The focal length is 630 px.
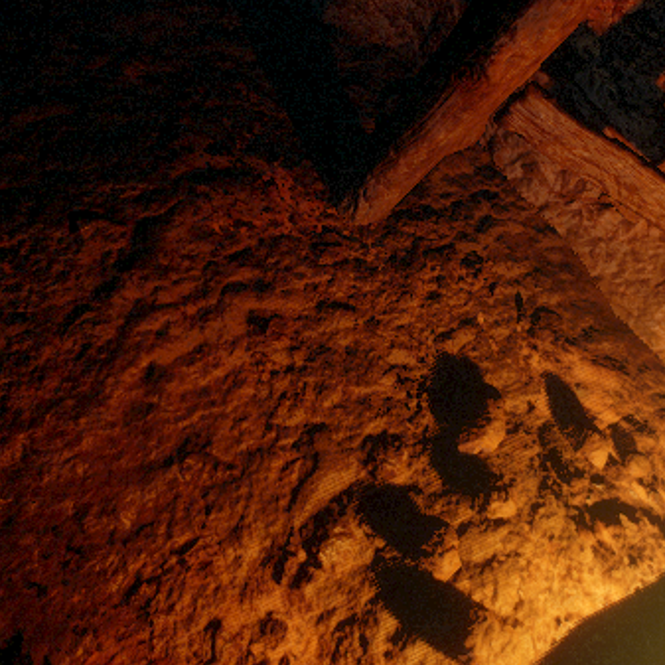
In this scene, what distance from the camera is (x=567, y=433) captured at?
10.8 ft

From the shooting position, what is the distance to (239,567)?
262 cm

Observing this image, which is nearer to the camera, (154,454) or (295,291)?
(154,454)

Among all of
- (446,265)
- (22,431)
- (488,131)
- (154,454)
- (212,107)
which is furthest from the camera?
(488,131)

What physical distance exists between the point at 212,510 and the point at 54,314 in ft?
3.16

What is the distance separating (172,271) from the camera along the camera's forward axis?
272 cm

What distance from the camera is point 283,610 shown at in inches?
104

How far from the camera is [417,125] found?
254 centimetres

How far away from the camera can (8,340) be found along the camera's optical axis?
2363 mm

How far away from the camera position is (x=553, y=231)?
380cm

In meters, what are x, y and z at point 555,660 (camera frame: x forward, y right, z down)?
(2.81, 0.96, 1.38)

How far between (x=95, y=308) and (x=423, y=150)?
1482mm

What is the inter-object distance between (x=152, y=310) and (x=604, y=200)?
2185mm

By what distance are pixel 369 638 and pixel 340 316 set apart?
1372 millimetres

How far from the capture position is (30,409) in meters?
2.38

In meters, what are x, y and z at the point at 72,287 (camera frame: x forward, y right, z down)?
(2.51, -0.99, -0.19)

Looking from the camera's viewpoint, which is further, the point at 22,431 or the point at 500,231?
the point at 500,231

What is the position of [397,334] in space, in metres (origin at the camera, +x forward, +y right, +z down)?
(3.20, 0.34, 0.00)

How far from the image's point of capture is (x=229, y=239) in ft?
9.48

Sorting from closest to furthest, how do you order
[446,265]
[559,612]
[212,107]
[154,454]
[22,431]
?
[22,431] → [154,454] → [559,612] → [212,107] → [446,265]

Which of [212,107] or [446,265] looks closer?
[212,107]

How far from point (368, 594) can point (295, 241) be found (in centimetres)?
159

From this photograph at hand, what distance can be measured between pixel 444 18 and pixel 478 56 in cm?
152
